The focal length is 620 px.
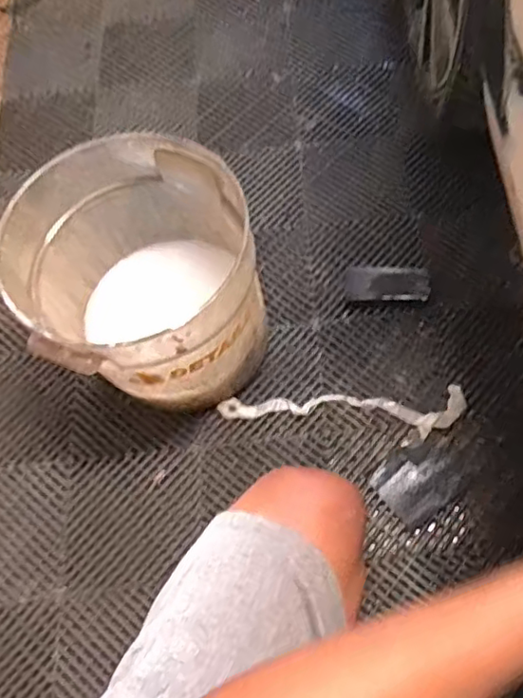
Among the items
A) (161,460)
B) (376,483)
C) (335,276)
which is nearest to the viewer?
(376,483)

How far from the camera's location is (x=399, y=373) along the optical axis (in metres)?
0.998

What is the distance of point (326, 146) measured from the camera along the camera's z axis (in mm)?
1238

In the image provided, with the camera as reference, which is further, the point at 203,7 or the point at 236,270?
the point at 203,7

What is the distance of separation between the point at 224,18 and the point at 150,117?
1.030ft

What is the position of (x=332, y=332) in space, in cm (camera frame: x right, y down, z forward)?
(12.8, -2.4, 104.9)

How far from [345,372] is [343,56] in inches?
28.62

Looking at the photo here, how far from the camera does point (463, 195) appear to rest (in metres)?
1.127

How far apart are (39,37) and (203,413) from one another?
3.209 feet

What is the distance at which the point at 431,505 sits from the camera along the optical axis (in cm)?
88.2

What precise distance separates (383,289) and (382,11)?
0.684 metres

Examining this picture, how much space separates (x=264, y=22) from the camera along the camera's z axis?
1389mm

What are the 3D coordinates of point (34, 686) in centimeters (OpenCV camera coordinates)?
(-29.7, 46.0, 87.0)

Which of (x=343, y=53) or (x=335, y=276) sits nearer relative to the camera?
(x=335, y=276)

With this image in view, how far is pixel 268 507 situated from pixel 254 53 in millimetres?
1082

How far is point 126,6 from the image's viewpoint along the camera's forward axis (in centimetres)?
148.9

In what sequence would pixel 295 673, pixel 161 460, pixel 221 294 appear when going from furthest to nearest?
1. pixel 161 460
2. pixel 221 294
3. pixel 295 673

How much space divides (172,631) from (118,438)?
20.61 inches

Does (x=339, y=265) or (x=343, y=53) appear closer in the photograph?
(x=339, y=265)

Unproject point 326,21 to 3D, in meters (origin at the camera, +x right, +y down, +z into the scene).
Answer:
(0.151, -0.690, 1.370)

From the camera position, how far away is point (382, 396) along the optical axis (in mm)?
979

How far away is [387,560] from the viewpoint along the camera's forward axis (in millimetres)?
862

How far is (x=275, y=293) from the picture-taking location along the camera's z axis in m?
1.099
